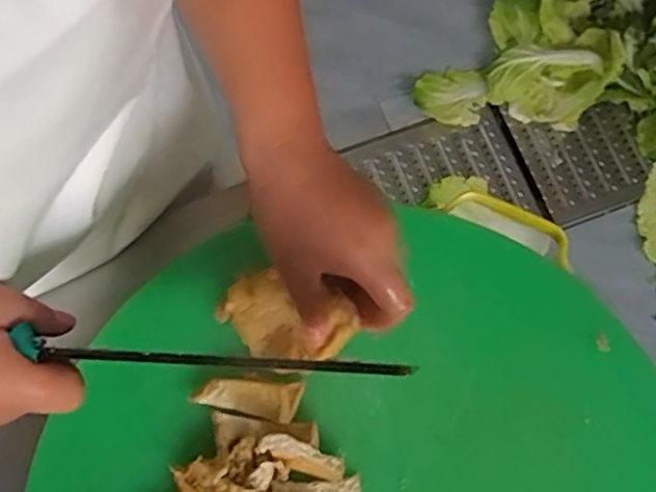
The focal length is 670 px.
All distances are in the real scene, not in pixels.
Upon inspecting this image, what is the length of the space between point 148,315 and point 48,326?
138 millimetres

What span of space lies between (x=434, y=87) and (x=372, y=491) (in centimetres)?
114.3

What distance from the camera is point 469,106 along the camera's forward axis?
4.696 ft

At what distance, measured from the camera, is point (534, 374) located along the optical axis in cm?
43.4

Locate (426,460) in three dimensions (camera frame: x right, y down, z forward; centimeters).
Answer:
(6.2, 13.5, 42.4)

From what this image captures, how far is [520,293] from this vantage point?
44.6 cm

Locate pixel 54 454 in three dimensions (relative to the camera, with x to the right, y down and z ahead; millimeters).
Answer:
(-164, 125, 404)

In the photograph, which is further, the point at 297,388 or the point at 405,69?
the point at 405,69

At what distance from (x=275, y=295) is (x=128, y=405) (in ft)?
0.372

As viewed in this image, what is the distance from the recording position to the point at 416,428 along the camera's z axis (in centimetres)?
42.7

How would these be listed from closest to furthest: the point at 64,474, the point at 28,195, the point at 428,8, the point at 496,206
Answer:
the point at 28,195 → the point at 64,474 → the point at 496,206 → the point at 428,8

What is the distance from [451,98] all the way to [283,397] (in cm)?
113.3

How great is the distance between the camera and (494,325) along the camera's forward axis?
1.445ft

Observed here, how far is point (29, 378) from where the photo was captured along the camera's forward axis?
0.292 metres

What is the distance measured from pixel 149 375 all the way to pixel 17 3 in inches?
10.87

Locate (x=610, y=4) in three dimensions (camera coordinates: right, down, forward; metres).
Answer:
(0.648, -0.553, 1.545)

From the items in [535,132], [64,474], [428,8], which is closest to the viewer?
[64,474]

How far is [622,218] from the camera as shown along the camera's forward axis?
1.419 m

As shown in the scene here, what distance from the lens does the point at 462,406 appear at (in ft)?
1.413

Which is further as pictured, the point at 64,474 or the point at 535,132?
the point at 535,132

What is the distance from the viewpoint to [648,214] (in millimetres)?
1396
